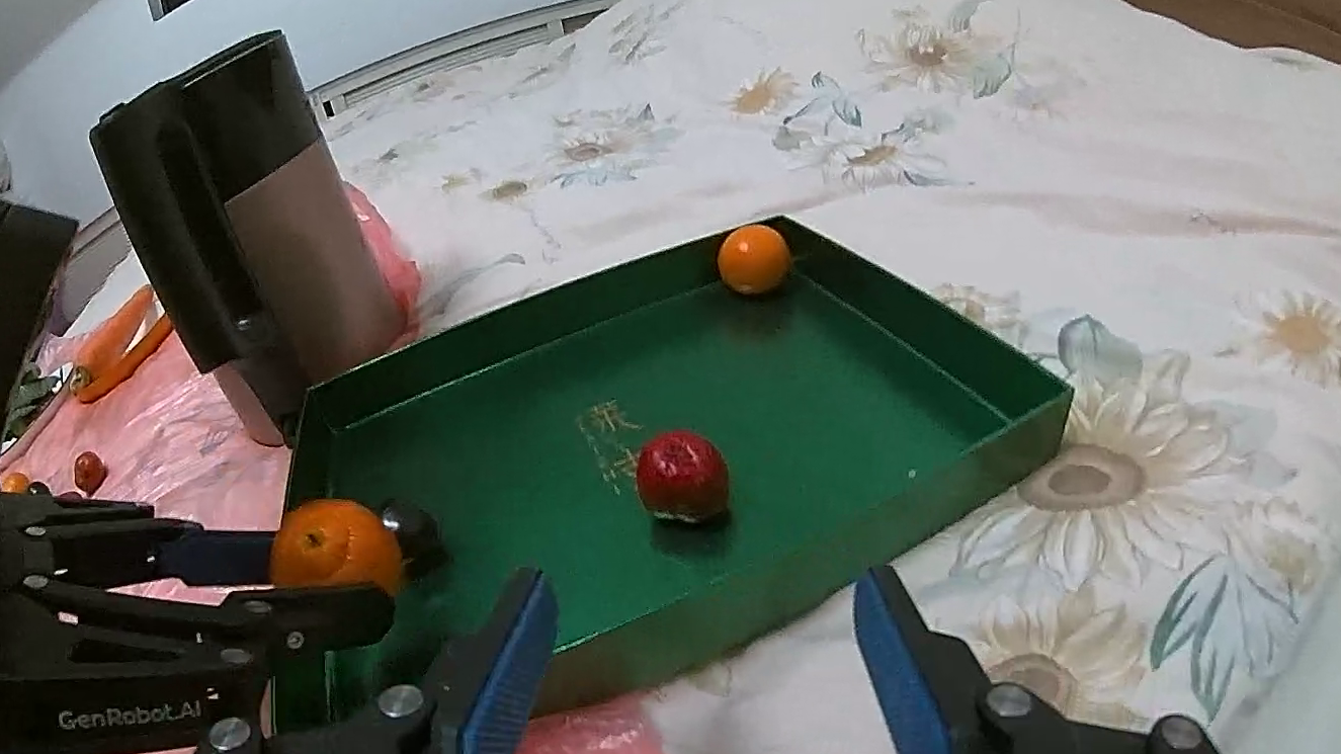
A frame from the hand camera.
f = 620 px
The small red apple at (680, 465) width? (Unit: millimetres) Just about 32 mm.
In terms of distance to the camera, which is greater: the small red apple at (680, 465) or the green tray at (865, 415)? The green tray is deeper.
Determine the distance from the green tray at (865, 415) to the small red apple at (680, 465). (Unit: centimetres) They're about 9.3 cm apart.
